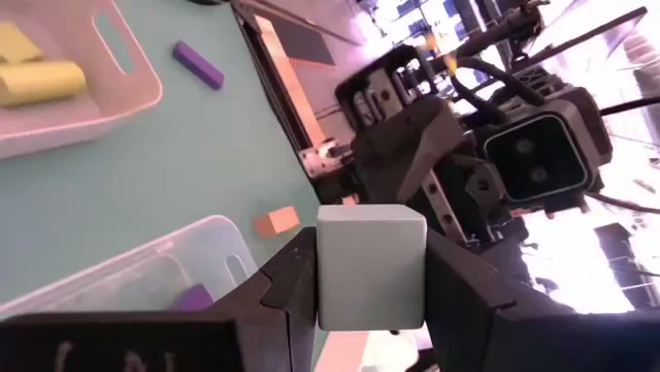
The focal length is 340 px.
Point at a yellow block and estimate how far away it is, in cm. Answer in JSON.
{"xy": [35, 82], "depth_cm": 25.8}
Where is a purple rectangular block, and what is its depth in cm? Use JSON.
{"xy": [187, 56], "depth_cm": 43.9}
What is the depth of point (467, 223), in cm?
20.0
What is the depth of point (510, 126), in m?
0.19
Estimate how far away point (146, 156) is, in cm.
34.7
